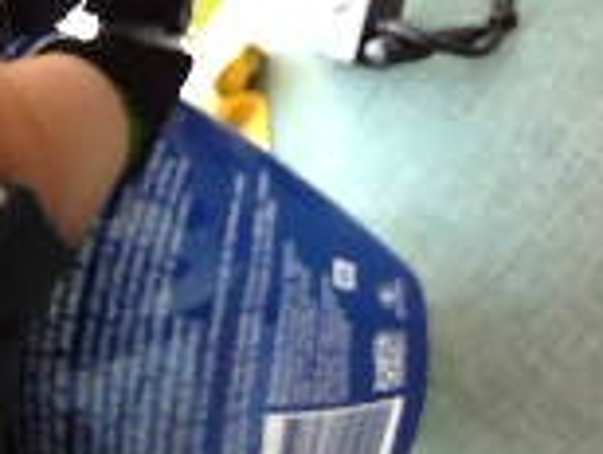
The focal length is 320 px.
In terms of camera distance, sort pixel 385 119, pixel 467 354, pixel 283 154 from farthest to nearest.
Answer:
pixel 283 154 > pixel 385 119 > pixel 467 354

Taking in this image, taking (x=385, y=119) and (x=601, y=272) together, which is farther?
(x=385, y=119)

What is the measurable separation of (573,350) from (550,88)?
0.100 metres

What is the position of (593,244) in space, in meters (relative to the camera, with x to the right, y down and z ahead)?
(0.093, 0.012, 0.076)

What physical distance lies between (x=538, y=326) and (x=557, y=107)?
82 mm

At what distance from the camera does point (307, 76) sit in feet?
0.701

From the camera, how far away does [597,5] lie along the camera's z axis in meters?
0.073

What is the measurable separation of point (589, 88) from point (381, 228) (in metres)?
0.108

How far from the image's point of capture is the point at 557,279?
0.278ft

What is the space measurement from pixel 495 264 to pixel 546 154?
4.5 cm

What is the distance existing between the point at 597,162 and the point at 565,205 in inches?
0.77

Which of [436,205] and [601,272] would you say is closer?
[601,272]

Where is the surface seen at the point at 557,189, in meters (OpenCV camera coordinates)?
(0.088, -0.009, 0.087)

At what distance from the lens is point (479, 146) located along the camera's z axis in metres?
0.114

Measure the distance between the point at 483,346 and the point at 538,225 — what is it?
0.048 m

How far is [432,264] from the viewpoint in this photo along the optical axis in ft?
0.404

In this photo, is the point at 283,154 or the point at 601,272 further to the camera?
the point at 283,154

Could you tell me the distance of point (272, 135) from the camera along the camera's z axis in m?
0.225

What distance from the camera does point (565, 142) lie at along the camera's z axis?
0.086 meters

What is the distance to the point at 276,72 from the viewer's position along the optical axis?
0.251 m

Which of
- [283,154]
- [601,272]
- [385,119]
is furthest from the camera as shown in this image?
[283,154]

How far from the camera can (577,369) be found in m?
0.074

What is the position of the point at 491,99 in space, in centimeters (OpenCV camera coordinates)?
(8.0, -5.1, 11.1)
